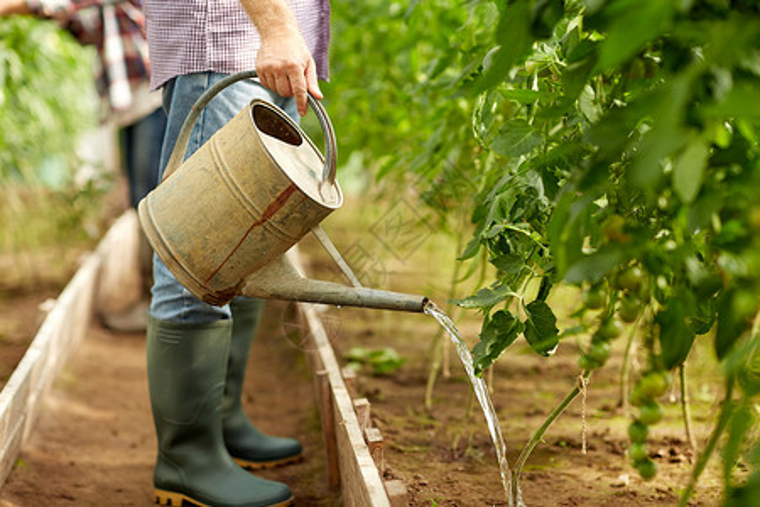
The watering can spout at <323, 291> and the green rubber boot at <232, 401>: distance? approx 2.3 feet
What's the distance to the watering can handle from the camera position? The watering can handle sits about 8.0 feet away.
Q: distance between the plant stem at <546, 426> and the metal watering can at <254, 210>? Approximately 2.1 feet.
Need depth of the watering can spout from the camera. About 7.6 feet from the camera.
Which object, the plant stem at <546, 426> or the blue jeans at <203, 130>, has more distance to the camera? My answer is the blue jeans.
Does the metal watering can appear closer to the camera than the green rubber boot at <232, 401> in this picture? yes
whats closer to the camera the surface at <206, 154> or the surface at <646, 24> The surface at <646, 24> is nearer the lens.
